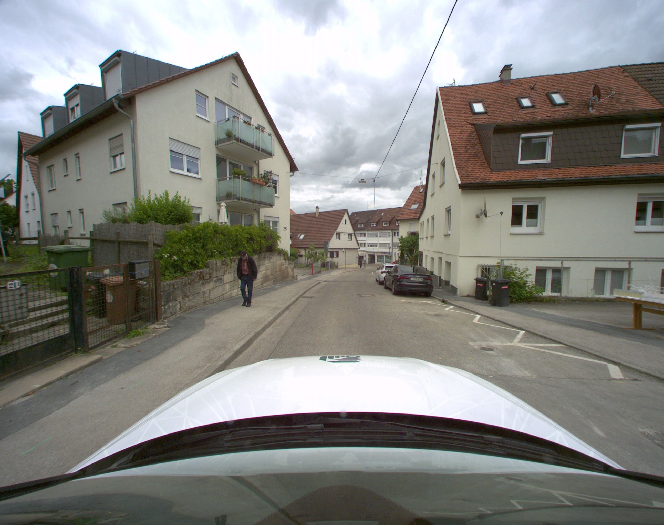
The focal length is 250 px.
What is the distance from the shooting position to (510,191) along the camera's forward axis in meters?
10.4

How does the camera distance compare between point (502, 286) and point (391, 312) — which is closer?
point (391, 312)

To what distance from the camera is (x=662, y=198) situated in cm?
952

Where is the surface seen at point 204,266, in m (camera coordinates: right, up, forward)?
(-3.95, -0.18, 7.42)

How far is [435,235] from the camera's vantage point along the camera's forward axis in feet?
53.0

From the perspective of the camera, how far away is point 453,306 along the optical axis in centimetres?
910

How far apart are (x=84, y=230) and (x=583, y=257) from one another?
23735 mm

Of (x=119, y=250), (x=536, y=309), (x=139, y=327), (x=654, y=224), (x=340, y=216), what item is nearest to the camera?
(x=139, y=327)

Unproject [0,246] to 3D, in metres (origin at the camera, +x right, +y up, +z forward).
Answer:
(-12.62, 0.55, 9.32)

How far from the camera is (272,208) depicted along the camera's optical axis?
16237mm

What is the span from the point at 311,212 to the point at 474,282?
129ft

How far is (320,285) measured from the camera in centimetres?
1657

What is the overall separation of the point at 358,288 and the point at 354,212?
66.0m

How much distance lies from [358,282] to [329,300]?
832cm

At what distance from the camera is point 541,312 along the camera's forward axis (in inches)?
282

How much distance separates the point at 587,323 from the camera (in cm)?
585

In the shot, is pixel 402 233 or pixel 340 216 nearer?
pixel 402 233

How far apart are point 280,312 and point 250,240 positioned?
15.3 feet

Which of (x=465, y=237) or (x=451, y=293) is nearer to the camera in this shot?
(x=465, y=237)

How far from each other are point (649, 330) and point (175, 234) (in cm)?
1093

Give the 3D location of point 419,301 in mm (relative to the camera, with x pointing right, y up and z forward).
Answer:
(3277, -1589, 9854)

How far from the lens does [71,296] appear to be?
3471 millimetres

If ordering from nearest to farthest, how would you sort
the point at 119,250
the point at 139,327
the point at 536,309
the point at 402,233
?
the point at 139,327 < the point at 119,250 < the point at 536,309 < the point at 402,233
